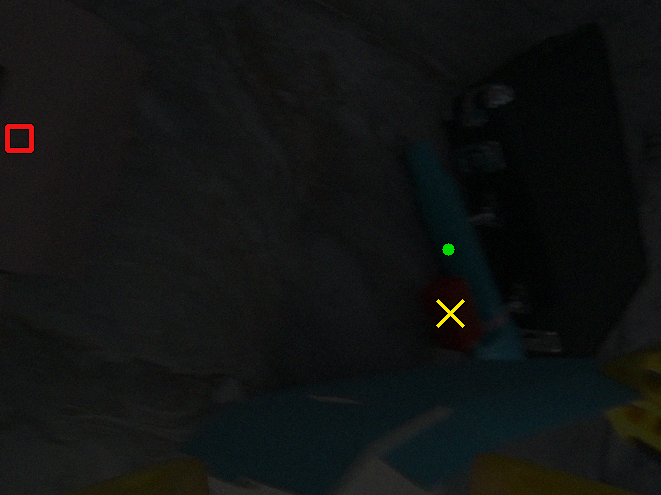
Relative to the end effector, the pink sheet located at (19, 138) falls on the left.
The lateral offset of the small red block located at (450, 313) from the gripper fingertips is 0.097 meters right.
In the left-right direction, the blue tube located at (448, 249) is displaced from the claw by 0.097 meters right.
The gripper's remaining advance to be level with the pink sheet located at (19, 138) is 0.165 meters.
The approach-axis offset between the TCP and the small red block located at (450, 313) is 0.298 meters.
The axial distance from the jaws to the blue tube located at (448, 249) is 0.329 meters.
